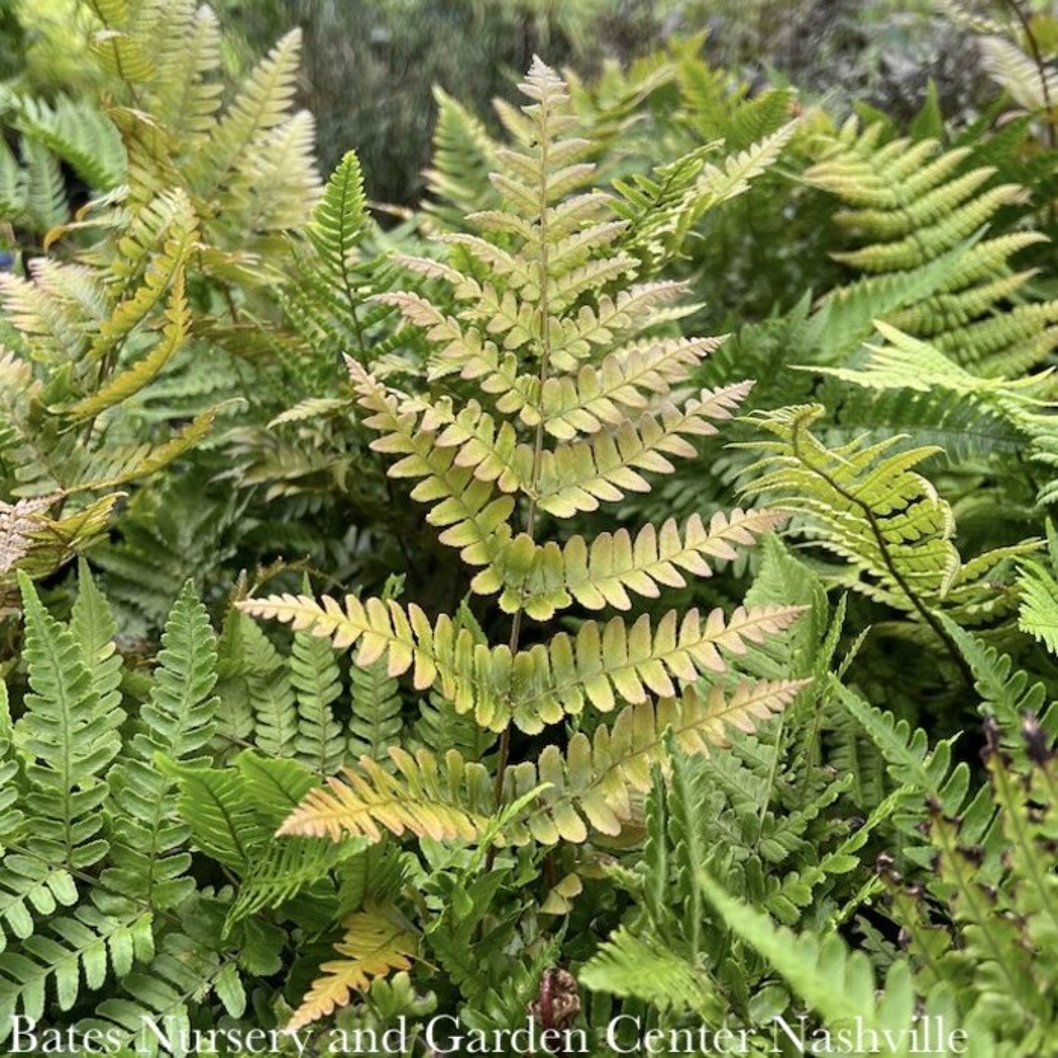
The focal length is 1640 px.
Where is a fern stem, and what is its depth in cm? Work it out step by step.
Position in the image: (887, 561)
Edges: (794, 431), (972, 685)
Apparent size = √((972 − 794)² + (685 − 431)²) = 310 px
Actual size ≈ 13.9 cm
Depth = focal length × actual size / apparent size = 1640 × 13.9 / 310 = 73.5 cm
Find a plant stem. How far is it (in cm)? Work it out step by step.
Position in the image: (537, 442)
Edges: (488, 865), (543, 109)
Apparent size = √((543 − 488)² + (865 − 109)²) = 758 px
Actual size ≈ 31.2 cm
Depth = focal length × actual size / apparent size = 1640 × 31.2 / 758 = 67.5 cm
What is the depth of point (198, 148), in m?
0.895
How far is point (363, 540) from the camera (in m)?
0.882
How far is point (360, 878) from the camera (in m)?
0.633
